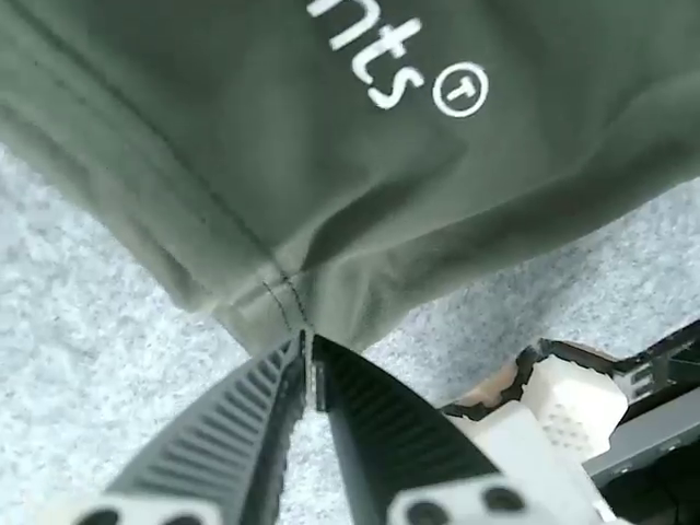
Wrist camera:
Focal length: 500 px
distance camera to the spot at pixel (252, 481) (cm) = 8.1
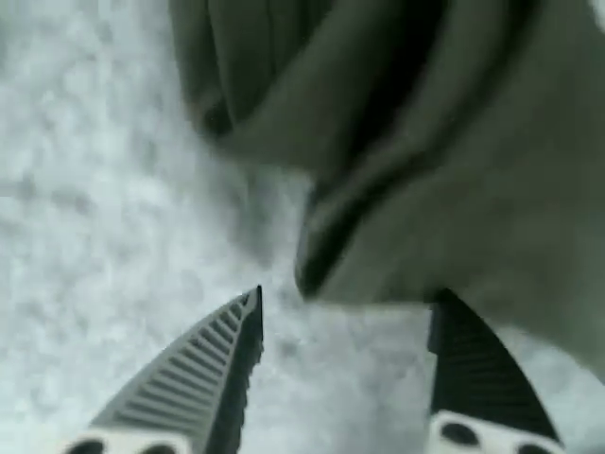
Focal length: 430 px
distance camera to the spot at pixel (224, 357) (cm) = 9.7
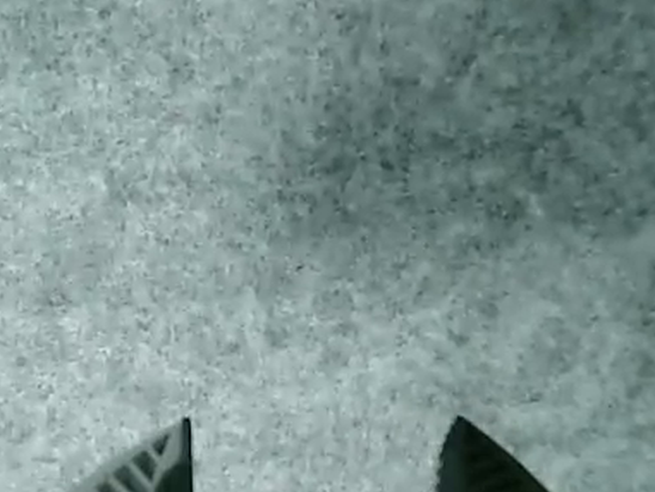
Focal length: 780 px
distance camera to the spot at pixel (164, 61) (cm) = 15.5
